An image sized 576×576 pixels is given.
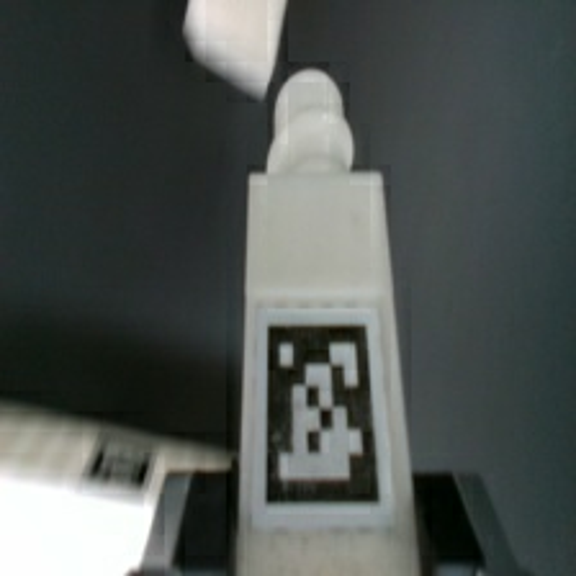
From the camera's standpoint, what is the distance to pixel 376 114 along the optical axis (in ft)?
0.578

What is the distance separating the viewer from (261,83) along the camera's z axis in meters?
0.165

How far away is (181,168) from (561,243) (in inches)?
6.97

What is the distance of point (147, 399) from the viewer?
0.178m

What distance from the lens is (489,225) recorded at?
18.8cm

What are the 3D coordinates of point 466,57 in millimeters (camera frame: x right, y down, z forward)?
(77, -56, 179)

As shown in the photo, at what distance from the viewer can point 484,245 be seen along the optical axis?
0.619 feet

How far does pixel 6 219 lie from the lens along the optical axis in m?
0.162

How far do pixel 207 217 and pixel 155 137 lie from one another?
2.7 centimetres

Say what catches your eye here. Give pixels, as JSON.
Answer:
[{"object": "round peg", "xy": [312, 119]}, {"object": "leg", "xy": [320, 284]}]

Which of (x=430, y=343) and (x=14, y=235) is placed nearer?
(x=14, y=235)

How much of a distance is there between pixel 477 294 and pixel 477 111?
0.154ft

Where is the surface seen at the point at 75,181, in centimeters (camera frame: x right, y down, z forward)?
(-8.7, -2.3, 16.4)

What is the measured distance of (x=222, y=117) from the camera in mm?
168

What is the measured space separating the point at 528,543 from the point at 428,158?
12.8 centimetres

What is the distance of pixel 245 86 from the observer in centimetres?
16.8

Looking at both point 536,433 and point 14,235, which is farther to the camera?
point 536,433
